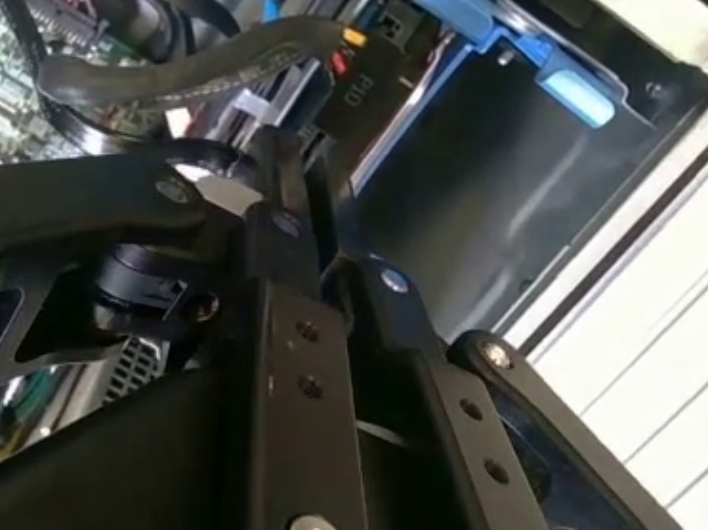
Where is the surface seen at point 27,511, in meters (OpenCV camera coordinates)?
(-0.028, 0.021, 0.064)

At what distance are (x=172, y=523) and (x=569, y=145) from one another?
155mm

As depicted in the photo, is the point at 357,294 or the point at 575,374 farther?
the point at 575,374

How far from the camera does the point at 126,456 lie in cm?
7.5

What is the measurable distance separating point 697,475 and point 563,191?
288mm

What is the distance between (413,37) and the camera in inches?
6.35

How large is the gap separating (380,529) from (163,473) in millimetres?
23

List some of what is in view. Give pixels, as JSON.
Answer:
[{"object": "black wire connector", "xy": [350, 88]}]

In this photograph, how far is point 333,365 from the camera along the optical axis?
93 millimetres

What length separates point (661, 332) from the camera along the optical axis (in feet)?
1.228

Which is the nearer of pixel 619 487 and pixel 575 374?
pixel 619 487

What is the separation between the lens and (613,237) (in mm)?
168

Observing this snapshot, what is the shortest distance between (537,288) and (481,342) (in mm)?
60

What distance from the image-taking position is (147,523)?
0.227 feet

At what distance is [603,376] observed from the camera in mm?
385

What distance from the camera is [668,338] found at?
37.6cm

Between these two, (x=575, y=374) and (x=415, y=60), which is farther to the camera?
(x=575, y=374)

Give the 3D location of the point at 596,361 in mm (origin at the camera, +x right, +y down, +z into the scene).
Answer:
(115, 45, 381)
